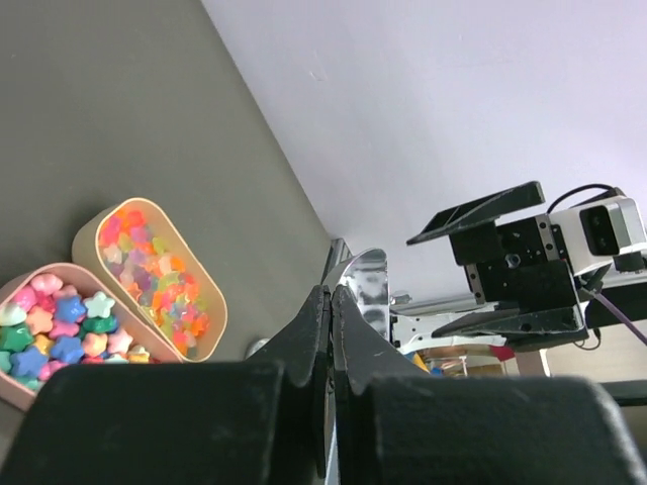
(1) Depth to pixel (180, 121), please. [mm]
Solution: About 558 millimetres.
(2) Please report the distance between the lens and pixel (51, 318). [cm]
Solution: About 32.8 centimetres.
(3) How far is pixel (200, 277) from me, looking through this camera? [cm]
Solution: About 48.3 centimetres.
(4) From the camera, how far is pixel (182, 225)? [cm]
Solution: About 51.7 centimetres.
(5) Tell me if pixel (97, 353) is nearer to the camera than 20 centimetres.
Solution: No.
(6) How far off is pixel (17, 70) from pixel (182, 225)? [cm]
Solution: About 22.8 centimetres.
